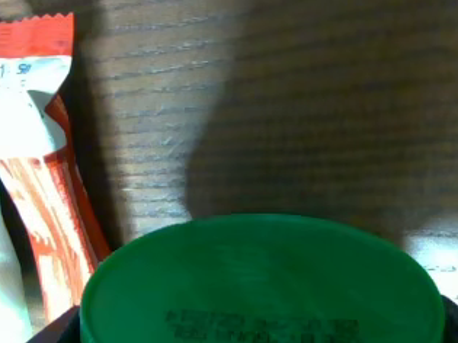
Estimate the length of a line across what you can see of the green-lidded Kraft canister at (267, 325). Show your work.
True size ≈ 5.8 cm
Endpoints: (82, 325), (442, 325)
Size in pixels = 442 - 82 = 360 px
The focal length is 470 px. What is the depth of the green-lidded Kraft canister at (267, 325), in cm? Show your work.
Depth = focal length · true size / size in pixels = 470 · 5.8 / 360 = 7.6 cm
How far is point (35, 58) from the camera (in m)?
0.107
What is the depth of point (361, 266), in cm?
9.1
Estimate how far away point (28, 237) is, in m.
0.129
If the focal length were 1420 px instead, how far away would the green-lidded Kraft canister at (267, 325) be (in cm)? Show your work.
Depth = focal length · true size / size in pixels = 1420 · 5.8 / 360 = 22.9 cm
